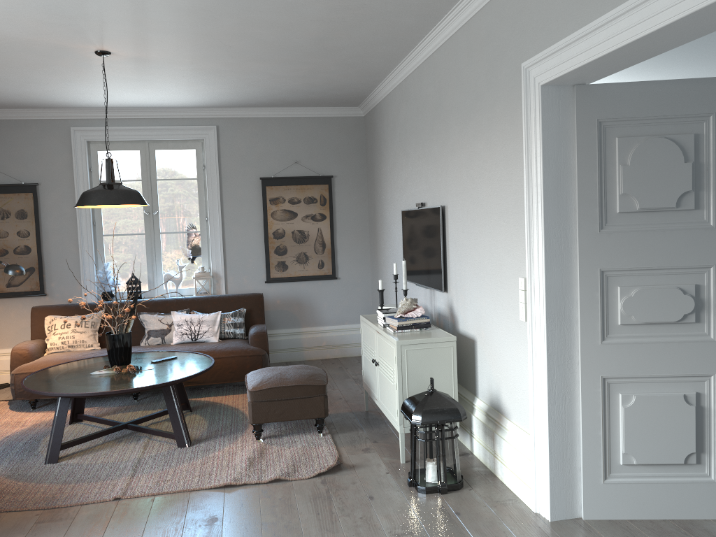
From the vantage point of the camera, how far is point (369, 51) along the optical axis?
459cm

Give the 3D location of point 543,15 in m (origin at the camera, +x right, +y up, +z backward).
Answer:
(0.84, 1.13, -2.82)

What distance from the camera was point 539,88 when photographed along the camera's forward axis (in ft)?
9.41

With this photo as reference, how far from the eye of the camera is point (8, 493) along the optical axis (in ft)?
11.6

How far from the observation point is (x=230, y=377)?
5.37m

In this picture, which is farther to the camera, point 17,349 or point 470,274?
point 17,349

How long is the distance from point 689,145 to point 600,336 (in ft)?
3.16

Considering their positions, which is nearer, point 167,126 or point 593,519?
point 593,519

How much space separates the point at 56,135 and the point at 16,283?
5.07 ft

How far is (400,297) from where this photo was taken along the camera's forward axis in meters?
5.68

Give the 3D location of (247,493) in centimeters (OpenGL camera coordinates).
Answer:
(-61, -127, -343)

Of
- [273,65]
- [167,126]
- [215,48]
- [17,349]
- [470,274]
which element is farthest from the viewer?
[167,126]

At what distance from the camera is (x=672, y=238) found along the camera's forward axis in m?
2.87

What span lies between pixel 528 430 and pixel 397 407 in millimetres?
864

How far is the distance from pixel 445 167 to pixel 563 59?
166 centimetres

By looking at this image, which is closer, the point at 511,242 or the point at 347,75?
the point at 511,242

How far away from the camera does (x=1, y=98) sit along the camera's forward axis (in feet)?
18.4

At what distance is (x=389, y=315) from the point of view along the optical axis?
423 cm

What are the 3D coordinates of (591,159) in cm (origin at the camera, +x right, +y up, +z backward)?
(108, 49, -287)

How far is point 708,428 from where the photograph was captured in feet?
9.59

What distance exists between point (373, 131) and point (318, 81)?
1.12 meters

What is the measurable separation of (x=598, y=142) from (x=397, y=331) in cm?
175

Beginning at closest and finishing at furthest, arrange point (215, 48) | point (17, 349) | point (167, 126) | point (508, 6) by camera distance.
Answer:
1. point (508, 6)
2. point (215, 48)
3. point (17, 349)
4. point (167, 126)
